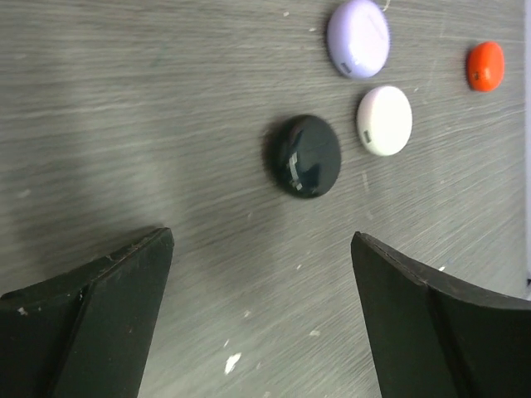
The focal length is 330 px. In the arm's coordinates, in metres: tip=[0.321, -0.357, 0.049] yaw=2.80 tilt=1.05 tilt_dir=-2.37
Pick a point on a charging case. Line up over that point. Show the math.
Charging case: pixel (384, 111)
Spot straight below the gripper: (227, 232)
Error right in the picture ≈ 0.111 m
Error up in the picture ≈ 0.080 m
Picture right, in the arm's axes = (cos(yaw), sin(yaw)) = (cos(2.80), sin(2.80)) = (-0.942, 0.335)
Picture up, in the arm's axes = (-sin(yaw), cos(yaw)) = (-0.335, -0.942)
Move = error right × picture right + error up × picture up = 0.111 × (-0.942, 0.335) + 0.080 × (-0.335, -0.942) = (-0.131, -0.038) m
Target = tip + move = (0.321, -0.357) + (-0.131, -0.038) = (0.190, -0.395) m
Length of the move = √((-0.131)² + (-0.038)²) = 0.136 m
Already lined up (within 0.02 m)? 0.136 ≥ 0.02, so no
